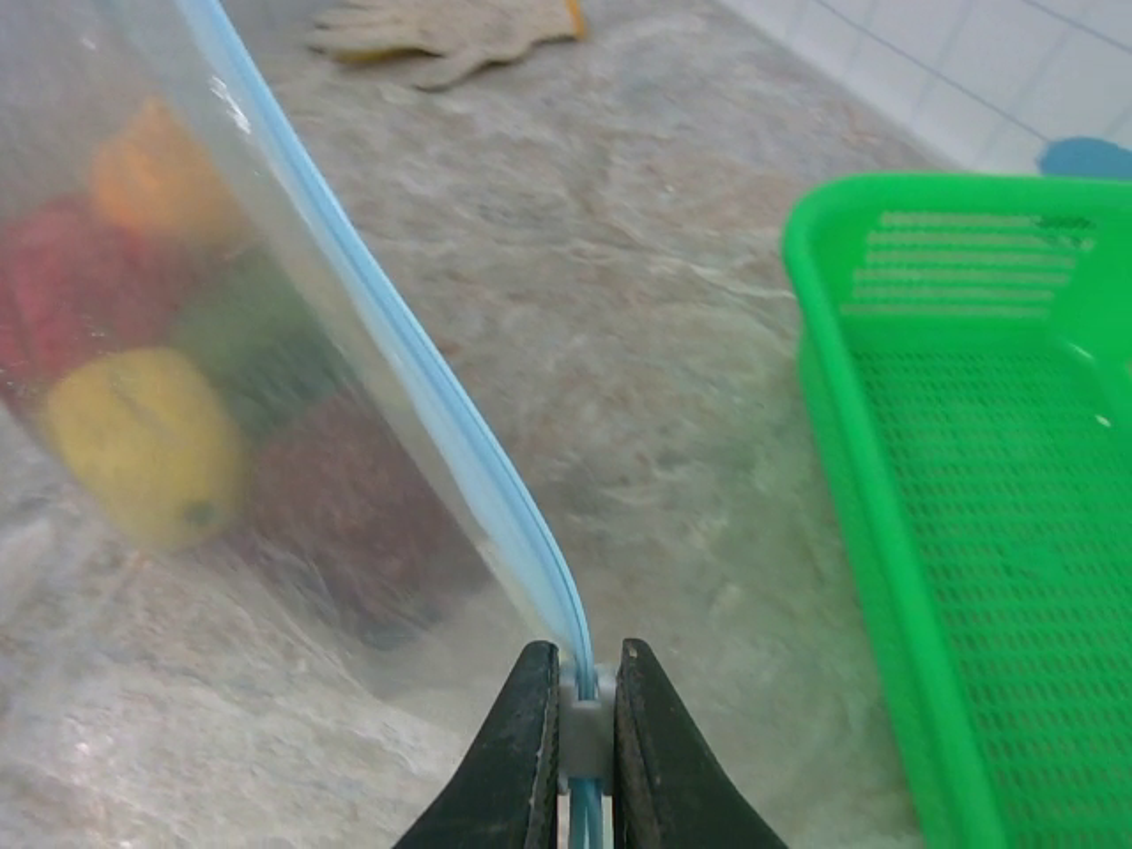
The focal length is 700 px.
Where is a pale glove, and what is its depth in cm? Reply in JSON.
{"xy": [469, 34], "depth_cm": 59.5}
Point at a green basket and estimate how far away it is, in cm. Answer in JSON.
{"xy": [964, 299], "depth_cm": 42.3}
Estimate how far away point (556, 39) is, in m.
0.618
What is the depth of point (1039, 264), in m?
0.407
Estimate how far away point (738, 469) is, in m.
0.381
